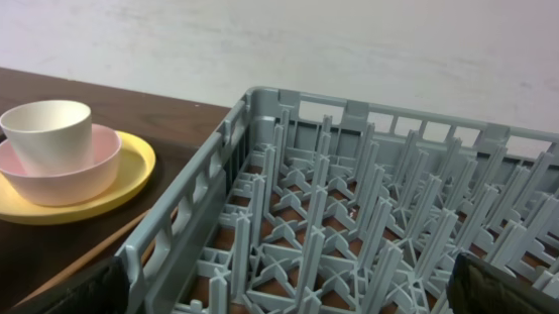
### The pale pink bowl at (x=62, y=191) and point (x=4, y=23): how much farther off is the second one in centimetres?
31.7

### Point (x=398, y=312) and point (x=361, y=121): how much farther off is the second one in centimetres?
19.4

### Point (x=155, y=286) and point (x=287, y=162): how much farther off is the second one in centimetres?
24.0

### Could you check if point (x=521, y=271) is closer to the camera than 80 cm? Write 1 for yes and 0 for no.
1

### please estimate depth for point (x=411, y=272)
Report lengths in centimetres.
30.1

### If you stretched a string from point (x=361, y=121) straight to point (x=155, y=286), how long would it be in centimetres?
32.8

